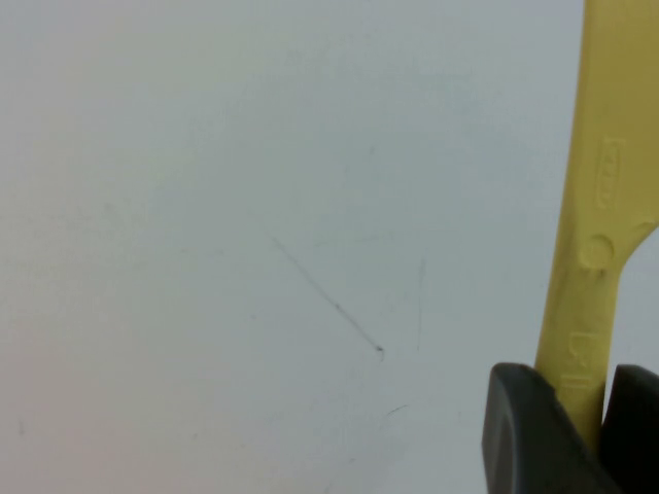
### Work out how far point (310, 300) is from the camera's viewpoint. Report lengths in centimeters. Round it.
about 38 centimeters

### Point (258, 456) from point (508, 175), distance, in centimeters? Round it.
about 24 centimeters

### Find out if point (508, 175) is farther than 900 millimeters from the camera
no

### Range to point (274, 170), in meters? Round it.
about 0.35 meters

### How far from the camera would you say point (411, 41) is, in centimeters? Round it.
about 37 centimeters

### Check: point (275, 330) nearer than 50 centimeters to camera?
yes

